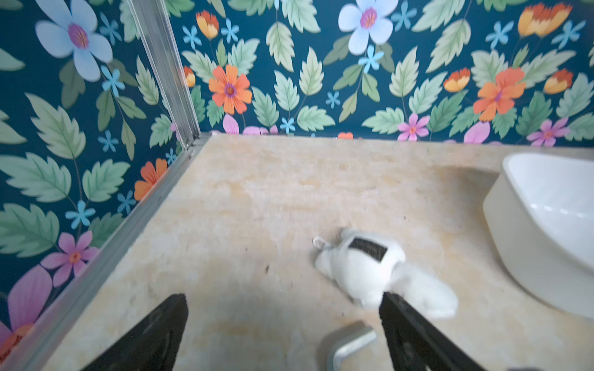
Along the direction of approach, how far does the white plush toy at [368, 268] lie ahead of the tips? Approx. 0.064 meters.
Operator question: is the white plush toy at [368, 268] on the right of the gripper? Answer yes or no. Yes.
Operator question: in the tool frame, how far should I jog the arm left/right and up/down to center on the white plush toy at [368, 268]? Right 0.068 meters; down 0.049 meters.
